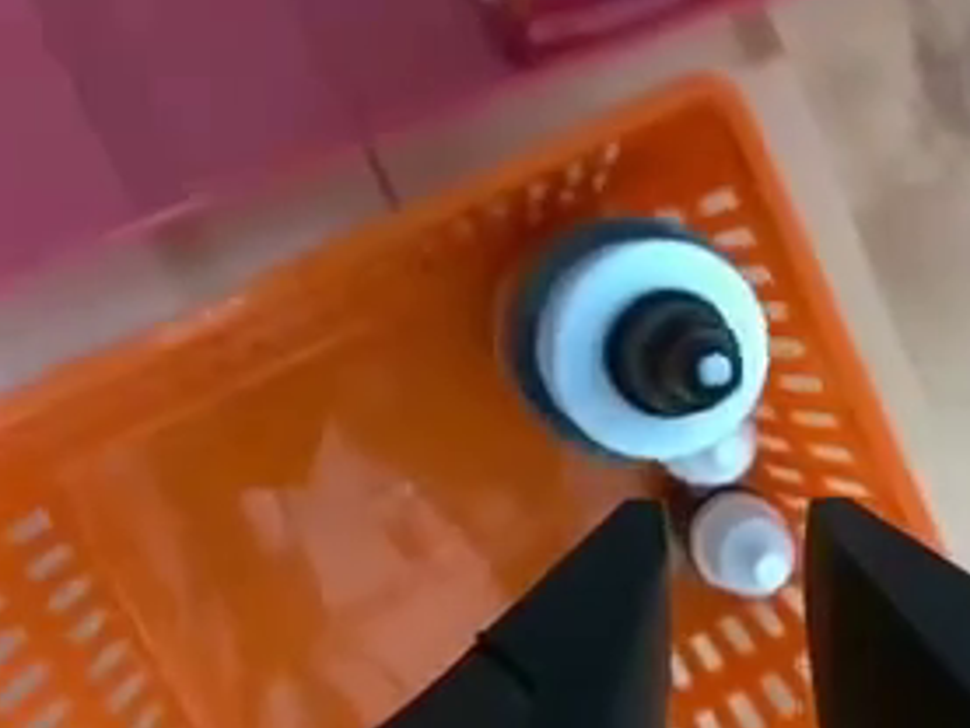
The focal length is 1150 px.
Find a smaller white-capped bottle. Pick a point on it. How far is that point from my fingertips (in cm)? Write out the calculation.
Where the fingertips would meet: pixel (766, 558), depth: about 10.9 cm
Smaller white-capped bottle: pixel (744, 554), depth: about 20.4 cm
Forward = object depth - fingertip depth = 20.4 - 10.9 = 9.5 cm
Right of the fingertips: about 0.5 cm
Down from the fingertips: about 1.6 cm
Total distance = sqrt(forward^2 + right^2 + down^2) = sqrt(9.5^2 + 0.5^2 + 1.6^2) = 9.6 cm
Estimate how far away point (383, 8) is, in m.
0.22
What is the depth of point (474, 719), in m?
0.07
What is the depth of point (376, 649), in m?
0.23
